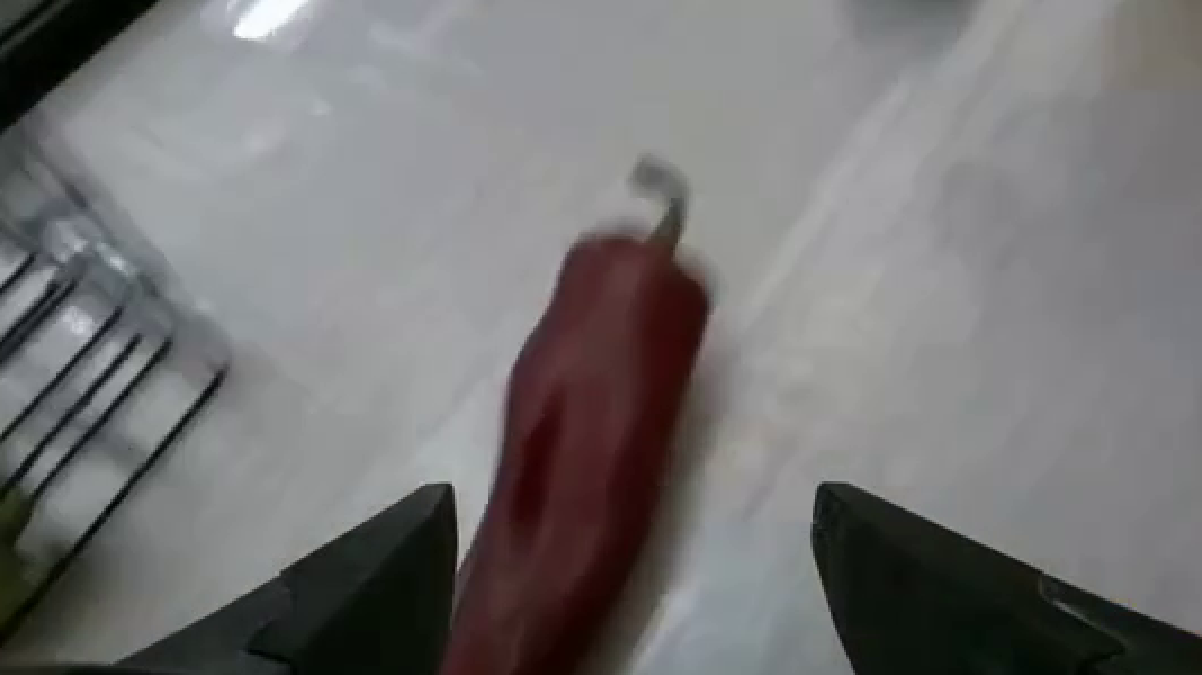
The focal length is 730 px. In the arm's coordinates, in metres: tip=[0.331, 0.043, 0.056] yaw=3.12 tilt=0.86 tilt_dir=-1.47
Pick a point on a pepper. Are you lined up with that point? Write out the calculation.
Pepper: pixel (584, 464)
Spot straight below the gripper: (654, 615)
Error right in the image ≈ -0.011 m
Error up in the image ≈ 0.023 m
Image right, in the arm's axes = (cos(yaw), sin(yaw)) = (cos(3.12), sin(3.12)) = (-1.000, 0.022)
Image up, in the arm's axes = (-sin(yaw), cos(yaw)) = (-0.022, -1.000)
Move = error right · image right + error up · image up = -0.011 · (-1.000, 0.022) + 0.023 · (-0.022, -1.000) = (0.010, -0.023) m
New position = tip + move = (0.331, 0.043) + (0.010, -0.023) = (0.341, 0.020) m
Length of the move = √(0.010² + (-0.023)²) = 0.025 m
Lined up (within 0.02 m)? 0.025 ≥ 0.02, so no
